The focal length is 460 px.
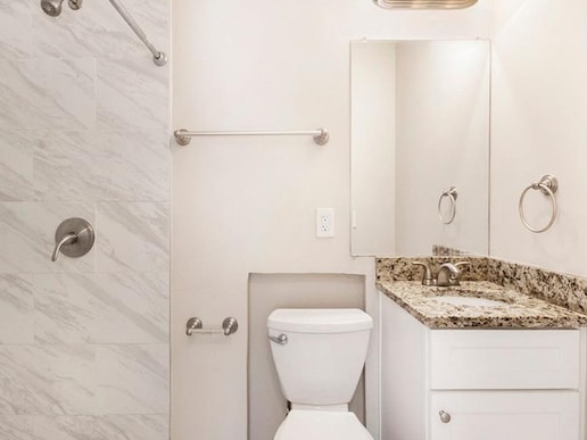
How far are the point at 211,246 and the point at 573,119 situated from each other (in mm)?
1370

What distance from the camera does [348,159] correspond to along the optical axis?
6.41 ft

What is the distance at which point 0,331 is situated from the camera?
5.56ft

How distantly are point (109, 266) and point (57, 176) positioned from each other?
39 centimetres

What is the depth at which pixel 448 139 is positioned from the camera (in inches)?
79.2

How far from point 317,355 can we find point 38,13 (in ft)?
5.42

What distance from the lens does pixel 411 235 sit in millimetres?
1987

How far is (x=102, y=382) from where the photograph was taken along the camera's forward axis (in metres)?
1.72

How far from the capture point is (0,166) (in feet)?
5.49

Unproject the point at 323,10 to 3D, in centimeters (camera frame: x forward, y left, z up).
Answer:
(193, -13, 88)

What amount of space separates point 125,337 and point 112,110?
0.86 m

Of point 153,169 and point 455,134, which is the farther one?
point 455,134

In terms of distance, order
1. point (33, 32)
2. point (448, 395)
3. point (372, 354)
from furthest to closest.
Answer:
point (372, 354), point (33, 32), point (448, 395)

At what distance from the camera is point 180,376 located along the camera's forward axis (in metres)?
1.92

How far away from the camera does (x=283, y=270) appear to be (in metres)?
1.94

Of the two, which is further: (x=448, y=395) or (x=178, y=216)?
(x=178, y=216)

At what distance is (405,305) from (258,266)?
2.15ft

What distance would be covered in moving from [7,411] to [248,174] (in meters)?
1.30

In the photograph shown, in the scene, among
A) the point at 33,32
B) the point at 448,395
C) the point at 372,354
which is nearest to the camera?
the point at 448,395

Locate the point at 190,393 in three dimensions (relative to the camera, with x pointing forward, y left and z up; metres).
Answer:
(1.92, 0.43, -0.73)

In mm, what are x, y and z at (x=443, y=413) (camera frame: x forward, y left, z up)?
(1351, -429, -556)

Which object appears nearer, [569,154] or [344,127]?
[569,154]

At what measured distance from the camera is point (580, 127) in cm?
145
